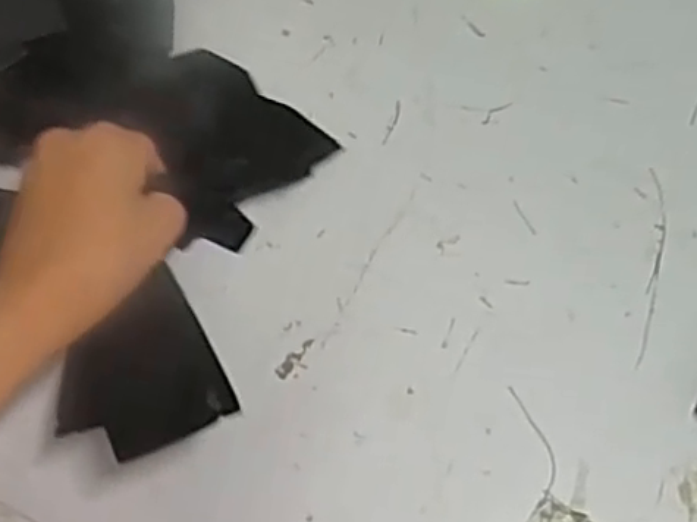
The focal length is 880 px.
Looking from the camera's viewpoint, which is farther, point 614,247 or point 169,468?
point 614,247

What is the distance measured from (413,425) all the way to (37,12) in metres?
0.31

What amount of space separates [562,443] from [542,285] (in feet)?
0.28

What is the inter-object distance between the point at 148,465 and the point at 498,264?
20.8 centimetres

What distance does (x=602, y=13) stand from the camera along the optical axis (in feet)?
1.91

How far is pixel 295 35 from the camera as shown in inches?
21.24

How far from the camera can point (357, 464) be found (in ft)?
1.33

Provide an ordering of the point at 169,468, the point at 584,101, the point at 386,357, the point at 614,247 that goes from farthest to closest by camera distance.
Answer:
the point at 584,101, the point at 614,247, the point at 386,357, the point at 169,468

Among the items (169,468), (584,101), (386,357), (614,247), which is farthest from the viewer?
(584,101)

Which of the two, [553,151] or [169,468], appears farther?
[553,151]

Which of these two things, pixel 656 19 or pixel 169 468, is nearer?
pixel 169 468

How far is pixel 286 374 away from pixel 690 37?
14.00 inches

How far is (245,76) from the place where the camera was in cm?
50.9

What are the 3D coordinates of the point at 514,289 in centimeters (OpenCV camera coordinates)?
(8.5, 1.5, 46.2)

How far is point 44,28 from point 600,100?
331 mm

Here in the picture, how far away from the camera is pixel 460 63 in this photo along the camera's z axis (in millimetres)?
545

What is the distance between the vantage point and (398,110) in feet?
1.71

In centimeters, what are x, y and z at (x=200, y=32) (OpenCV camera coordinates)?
(-8.9, -13.7, 52.1)

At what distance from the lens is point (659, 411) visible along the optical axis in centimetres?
43.9

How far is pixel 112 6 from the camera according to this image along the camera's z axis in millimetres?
510

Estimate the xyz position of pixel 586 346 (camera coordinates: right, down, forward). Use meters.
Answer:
(0.118, 0.043, 0.448)

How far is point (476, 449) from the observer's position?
0.42 m

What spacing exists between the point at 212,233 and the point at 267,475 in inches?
5.11
